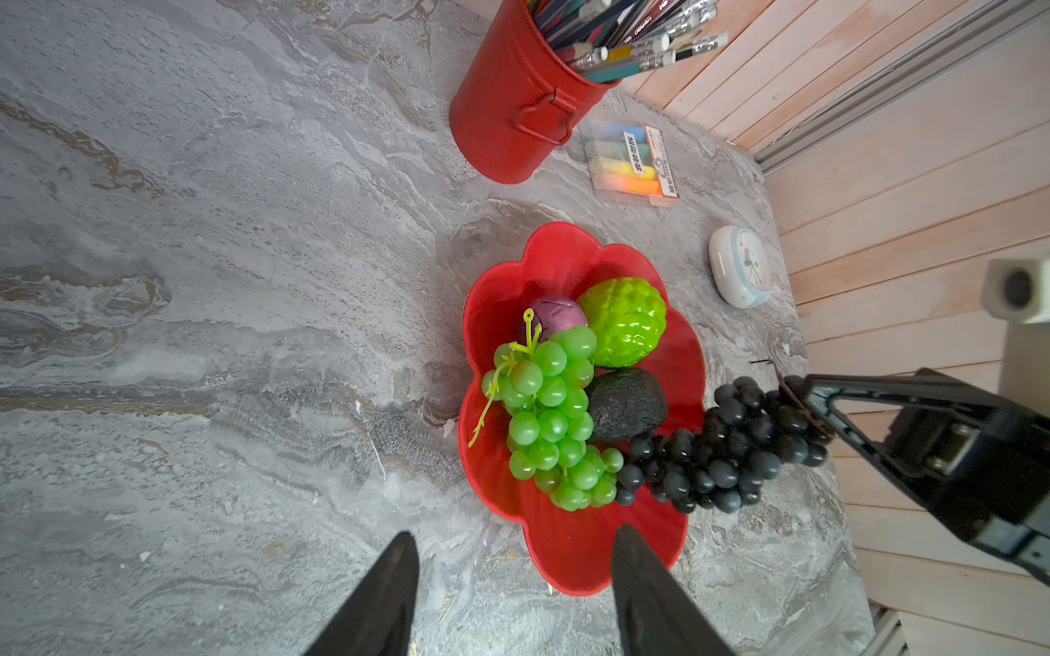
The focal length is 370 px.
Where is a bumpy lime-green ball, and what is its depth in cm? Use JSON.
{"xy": [622, 321], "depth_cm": 27.8}
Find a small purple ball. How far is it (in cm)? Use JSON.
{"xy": [553, 315], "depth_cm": 26.3}
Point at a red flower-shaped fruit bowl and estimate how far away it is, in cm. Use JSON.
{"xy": [567, 545], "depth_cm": 25.8}
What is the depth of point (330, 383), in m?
0.229
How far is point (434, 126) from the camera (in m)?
0.309
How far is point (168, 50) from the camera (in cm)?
22.2
